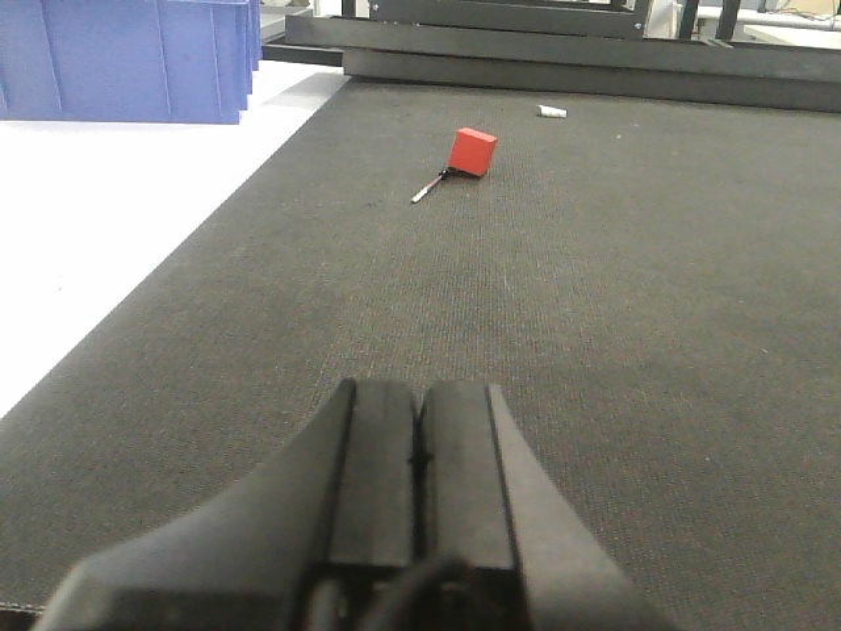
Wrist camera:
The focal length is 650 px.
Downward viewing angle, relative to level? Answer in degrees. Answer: 30 deg
